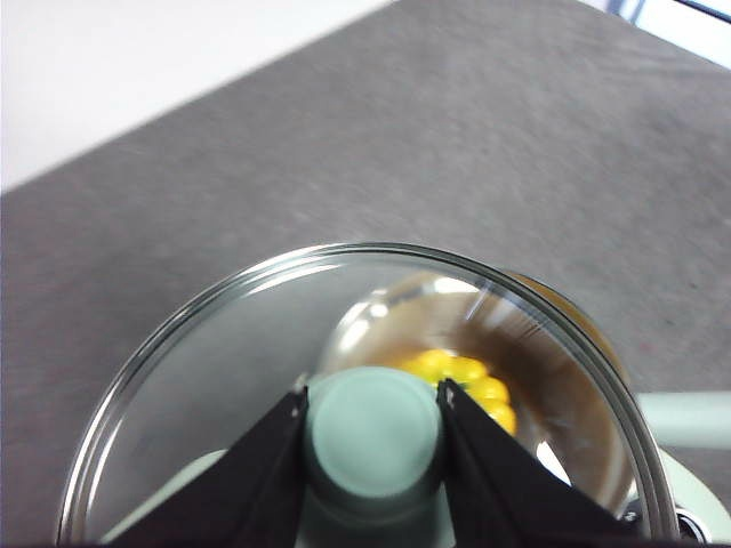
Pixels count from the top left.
From the camera's viewpoint, is point [343, 488] closer in than point [688, 227]? Answer: Yes.
Estimate the distance between the camera and point [621, 394]. Answer: 14.6 cm.
Depth reading at point [207, 376]? Answer: 15.3 cm.
How far is point [674, 328] from where the picture was taken? Answer: 44.9 cm.
